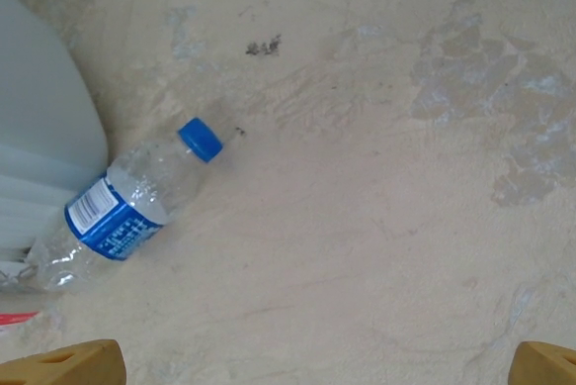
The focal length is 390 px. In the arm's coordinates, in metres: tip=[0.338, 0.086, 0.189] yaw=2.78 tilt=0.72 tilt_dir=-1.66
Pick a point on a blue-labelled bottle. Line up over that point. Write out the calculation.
Blue-labelled bottle: pixel (124, 207)
Spot straight below the gripper: (378, 325)
Error right in the picture ≈ -0.161 m
Error up in the picture ≈ 0.077 m
Picture right, in the arm's axes = (cos(yaw), sin(yaw)) = (cos(2.78), sin(2.78)) = (-0.935, 0.354)
Picture up, in the arm's axes = (-sin(yaw), cos(yaw)) = (-0.354, -0.935)
Move = error right × picture right + error up × picture up = -0.161 × (-0.935, 0.354) + 0.077 × (-0.354, -0.935) = (0.123, -0.129) m
Target = tip + move = (0.338, 0.086) + (0.123, -0.129) = (0.461, -0.043) m
Distance to move = √(0.123² + (-0.129)²) = 0.178 m
Lined up before the move (within 0.02 m)? 0.178 ≥ 0.02, so no
